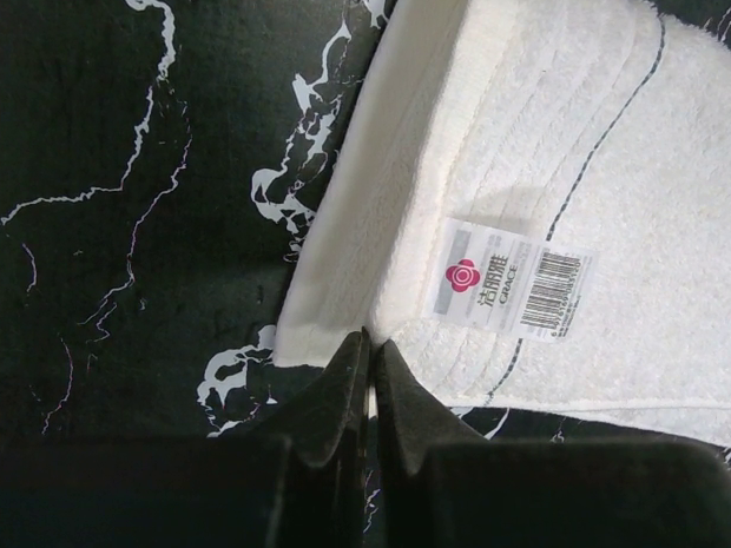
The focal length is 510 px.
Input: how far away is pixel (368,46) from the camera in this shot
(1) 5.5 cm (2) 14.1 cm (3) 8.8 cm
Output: 2
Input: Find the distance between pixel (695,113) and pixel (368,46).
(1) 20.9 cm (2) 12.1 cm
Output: 2
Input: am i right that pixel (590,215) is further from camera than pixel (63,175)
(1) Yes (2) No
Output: 1
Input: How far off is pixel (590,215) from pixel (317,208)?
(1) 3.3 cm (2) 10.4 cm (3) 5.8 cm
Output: 2
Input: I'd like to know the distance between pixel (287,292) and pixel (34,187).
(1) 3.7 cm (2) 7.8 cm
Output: 2
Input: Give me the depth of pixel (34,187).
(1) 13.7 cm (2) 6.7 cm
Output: 1
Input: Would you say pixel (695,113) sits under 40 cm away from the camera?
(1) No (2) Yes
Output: 2
